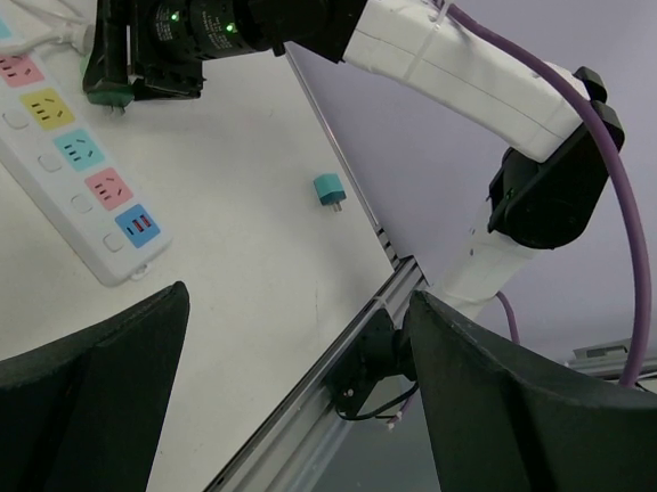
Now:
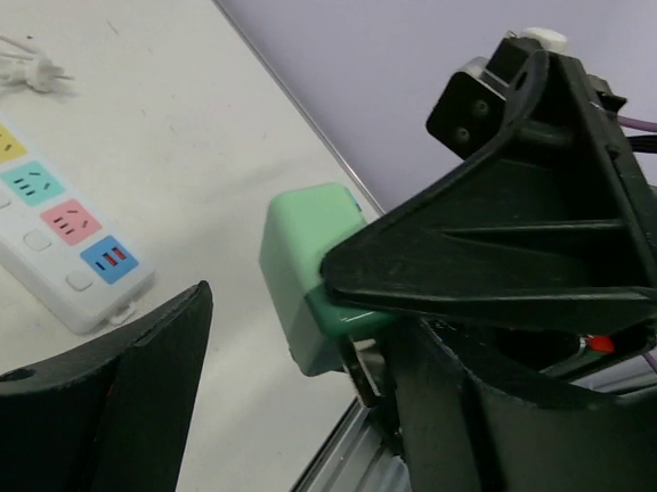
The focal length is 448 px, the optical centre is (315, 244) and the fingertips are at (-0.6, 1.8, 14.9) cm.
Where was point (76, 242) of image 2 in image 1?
[112, 207]
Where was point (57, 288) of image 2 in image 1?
[96, 248]
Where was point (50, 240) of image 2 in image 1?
[92, 204]
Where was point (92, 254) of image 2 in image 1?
[124, 220]
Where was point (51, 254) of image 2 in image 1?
[92, 217]
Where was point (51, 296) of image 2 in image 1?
[90, 254]
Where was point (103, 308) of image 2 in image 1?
[129, 268]
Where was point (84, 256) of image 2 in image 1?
[118, 221]
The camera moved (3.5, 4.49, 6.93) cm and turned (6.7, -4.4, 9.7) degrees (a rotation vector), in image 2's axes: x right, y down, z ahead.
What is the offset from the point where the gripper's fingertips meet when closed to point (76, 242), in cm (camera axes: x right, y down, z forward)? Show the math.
In image 1: (112, 207)
Lens distortion: small
With the camera's turn undone = (112, 207) rotated by (-6.7, 4.4, -9.7) degrees = (153, 290)
Parallax in x = 153 − 76 = 77 px
Pixels from centre = 153 − 315 = -162 px
Depth = (focal length × move right − pixels from centre × move ahead) / parallax = (448 × 3.5 − (-162) × 6.93) / 77 = (1568 − (-1122.66)) / 77 = 2690.66 / 77 = 34.9 cm
Right of the camera ≈ -18.8 cm
Down from the camera ≈ -0.2 cm
Offset = (right, down, depth) − fingertips = (-18.8, -0.2, 34.9) − (-0.6, 1.8, 14.9) = (-18.2, -2.0, 20.0) cm
If I closed now, would that point be between the fingertips? no
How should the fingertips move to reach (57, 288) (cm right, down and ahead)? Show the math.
In image 1: (96, 248)
Lens distortion: small
With the camera's turn undone = (96, 248) rotated by (-6.7, 4.4, -9.7) degrees = (143, 333)
Parallax in x = 143 − 57 = 86 px
Pixels from centre = 143 − 315 = -172 px
Depth = (focal length × move right − pixels from centre × move ahead) / parallax = (448 × 3.5 − (-172) × 6.93) / 86 = (1568 − (-1191.96)) / 86 = 2759.96 / 86 = 32.1 cm
Right of the camera ≈ -18.7 cm
Down from the camera ≈ 3.2 cm
Offset = (right, down, depth) − fingertips = (-18.7, 3.2, 32.1) − (-0.6, 1.8, 14.9) = (-18.1, 1.4, 17.2) cm
If I closed now, would that point be between the fingertips? no
